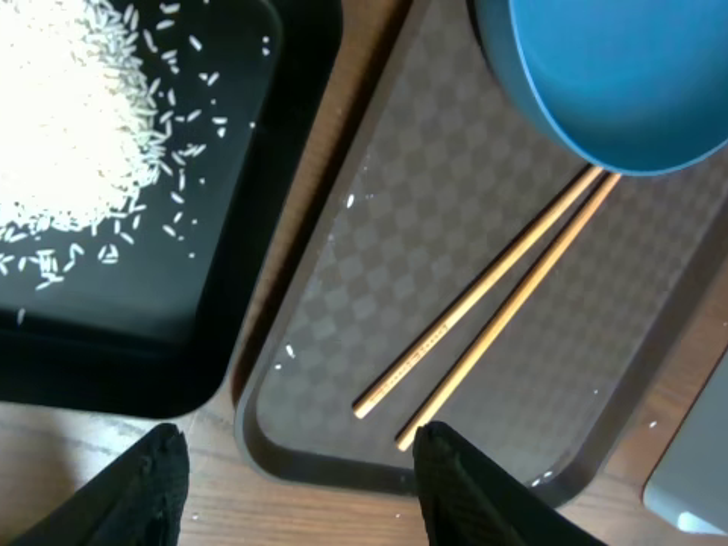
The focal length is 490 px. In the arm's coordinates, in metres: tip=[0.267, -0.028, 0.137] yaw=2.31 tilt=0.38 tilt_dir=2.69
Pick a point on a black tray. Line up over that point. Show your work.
Black tray: at (119, 348)
Going straight down, the gripper lands at: (183, 252)
Offset right in the image ≈ -0.033 m
Offset up in the image ≈ -0.045 m
Image right, in the arm's axes = (cos(yaw), sin(yaw)) = (cos(2.31), sin(2.31)) = (-0.674, 0.739)
Image up, in the arm's axes = (-sin(yaw), cos(yaw)) = (-0.739, -0.674)
Move = offset right × image right + offset up × image up = -0.033 × (-0.674, 0.739) + (-0.045) × (-0.739, -0.674) = (0.055, 0.006) m
Target = tip + move = (0.267, -0.028) + (0.055, 0.006) = (0.322, -0.022) m
Distance to move = √(0.055² + 0.006²) = 0.055 m
Already lined up (within 0.02 m)? 0.055 ≥ 0.02, so no
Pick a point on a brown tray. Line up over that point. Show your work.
Brown tray: at (452, 175)
Going straight down, the gripper lands at: (183, 252)
Offset right in the image ≈ 0.142 m
Offset up in the image ≈ 0.031 m
Image right, in the arm's axes = (cos(yaw), sin(yaw)) = (cos(2.31), sin(2.31)) = (-0.674, 0.739)
Image up, in the arm's axes = (-sin(yaw), cos(yaw)) = (-0.739, -0.674)
Move = offset right × image right + offset up × image up = 0.142 × (-0.674, 0.739) + 0.031 × (-0.739, -0.674) = (-0.119, 0.084) m
Target = tip + move = (0.267, -0.028) + (-0.119, 0.084) = (0.148, 0.056) m
Distance to move = √((-0.119)² + 0.084²) = 0.146 m
Already lined up (within 0.02 m)? 0.146 ≥ 0.02, so no
